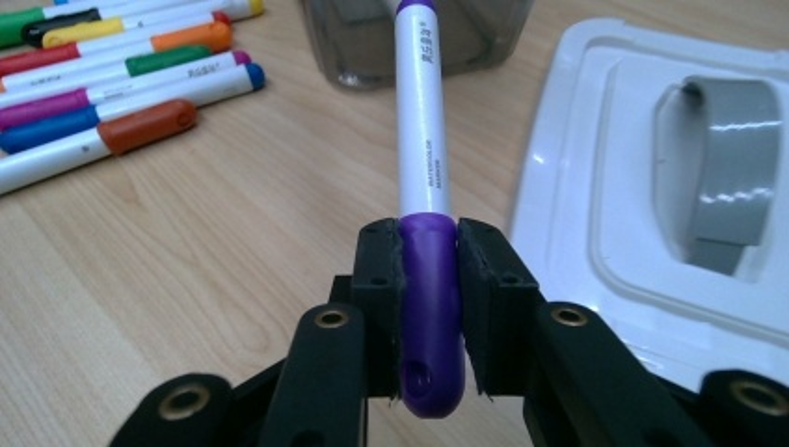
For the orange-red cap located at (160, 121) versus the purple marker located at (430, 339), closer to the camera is the purple marker.
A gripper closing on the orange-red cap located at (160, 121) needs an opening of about 16 mm.
